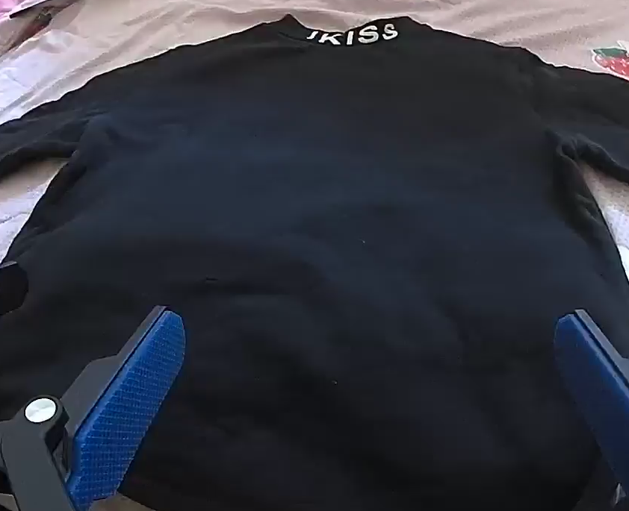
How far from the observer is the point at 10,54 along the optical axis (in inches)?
20.84

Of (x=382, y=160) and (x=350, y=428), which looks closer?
(x=350, y=428)

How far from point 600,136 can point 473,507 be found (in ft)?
0.89

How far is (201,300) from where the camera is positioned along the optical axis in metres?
0.25

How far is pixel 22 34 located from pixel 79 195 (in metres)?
0.47

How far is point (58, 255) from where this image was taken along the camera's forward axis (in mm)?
278

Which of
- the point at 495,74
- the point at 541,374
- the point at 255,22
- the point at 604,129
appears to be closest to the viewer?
the point at 541,374

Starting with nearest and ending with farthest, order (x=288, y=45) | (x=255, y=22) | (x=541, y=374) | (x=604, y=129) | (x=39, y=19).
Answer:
(x=541, y=374) < (x=604, y=129) < (x=288, y=45) < (x=255, y=22) < (x=39, y=19)

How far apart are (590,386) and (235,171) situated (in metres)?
0.27

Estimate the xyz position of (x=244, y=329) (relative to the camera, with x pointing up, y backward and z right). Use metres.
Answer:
(-0.039, -0.236, -0.037)

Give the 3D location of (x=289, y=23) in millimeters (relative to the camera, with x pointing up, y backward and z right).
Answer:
(243, -438, -31)

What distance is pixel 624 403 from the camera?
0.07 metres

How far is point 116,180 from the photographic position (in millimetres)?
323

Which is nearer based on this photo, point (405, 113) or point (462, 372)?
point (462, 372)

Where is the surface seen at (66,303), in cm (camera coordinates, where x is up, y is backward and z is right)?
(-3.5, -25.9, -15.7)

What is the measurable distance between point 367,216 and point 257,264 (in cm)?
7.3

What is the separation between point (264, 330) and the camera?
23.5cm

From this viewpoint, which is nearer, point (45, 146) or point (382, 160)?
point (382, 160)

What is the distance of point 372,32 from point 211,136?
198mm

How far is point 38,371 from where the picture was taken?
0.24m

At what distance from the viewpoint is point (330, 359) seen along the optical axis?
0.22m

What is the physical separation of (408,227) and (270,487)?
0.539 feet

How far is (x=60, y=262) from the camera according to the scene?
27.3 centimetres
